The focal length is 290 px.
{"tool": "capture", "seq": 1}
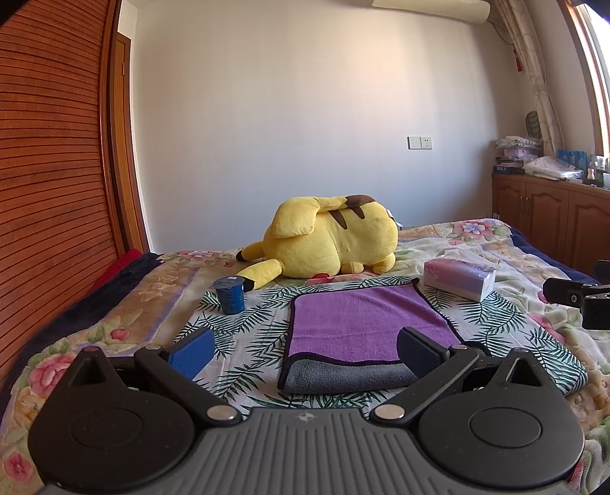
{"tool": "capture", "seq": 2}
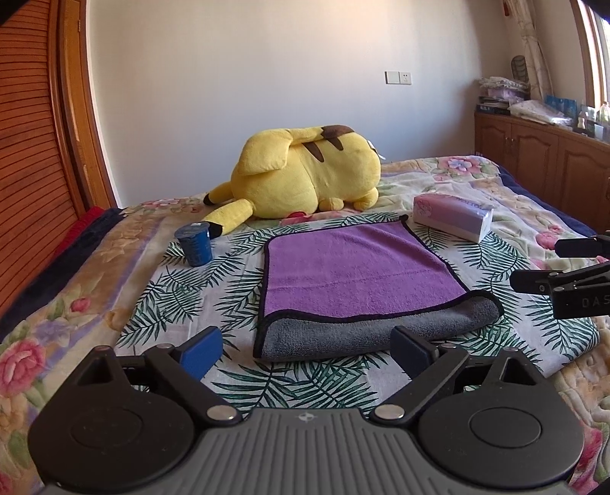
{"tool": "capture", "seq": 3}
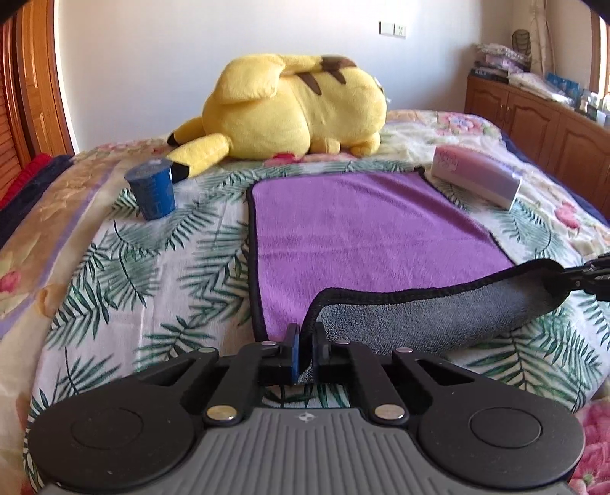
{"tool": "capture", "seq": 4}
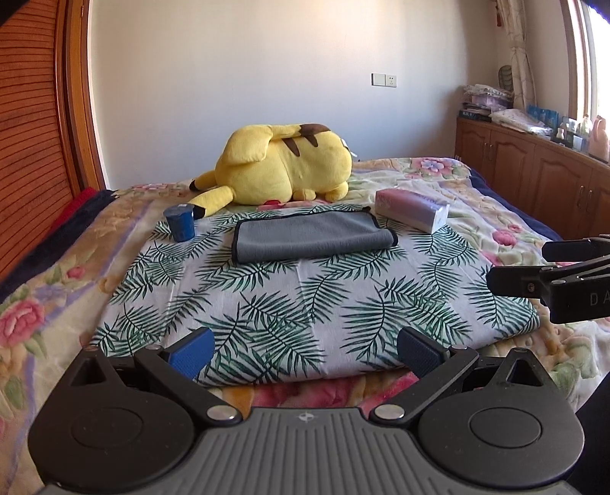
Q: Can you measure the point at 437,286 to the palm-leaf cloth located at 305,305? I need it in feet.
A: 0.7ft
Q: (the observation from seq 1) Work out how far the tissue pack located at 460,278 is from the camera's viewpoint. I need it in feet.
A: 1.8ft
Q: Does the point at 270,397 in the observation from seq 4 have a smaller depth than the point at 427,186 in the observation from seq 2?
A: yes
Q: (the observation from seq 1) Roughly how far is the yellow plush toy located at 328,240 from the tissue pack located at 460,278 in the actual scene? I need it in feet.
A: 1.2ft
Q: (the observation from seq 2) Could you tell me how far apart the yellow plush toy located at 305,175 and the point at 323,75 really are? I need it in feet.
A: 3.7ft
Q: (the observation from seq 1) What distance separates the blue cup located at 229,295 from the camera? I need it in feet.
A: 1.8ft
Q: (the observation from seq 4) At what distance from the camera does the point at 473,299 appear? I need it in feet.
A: 1.2ft
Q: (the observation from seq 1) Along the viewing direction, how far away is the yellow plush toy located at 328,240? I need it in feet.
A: 2.5ft
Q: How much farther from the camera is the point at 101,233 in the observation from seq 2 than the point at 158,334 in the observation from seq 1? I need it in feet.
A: 0.4ft
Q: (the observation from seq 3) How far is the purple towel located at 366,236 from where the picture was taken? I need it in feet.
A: 1.0ft
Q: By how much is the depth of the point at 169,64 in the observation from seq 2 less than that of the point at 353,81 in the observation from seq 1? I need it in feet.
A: 1.0ft
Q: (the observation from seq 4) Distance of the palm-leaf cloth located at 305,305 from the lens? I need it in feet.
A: 1.3ft
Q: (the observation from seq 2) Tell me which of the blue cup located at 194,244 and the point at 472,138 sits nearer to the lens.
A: the blue cup located at 194,244
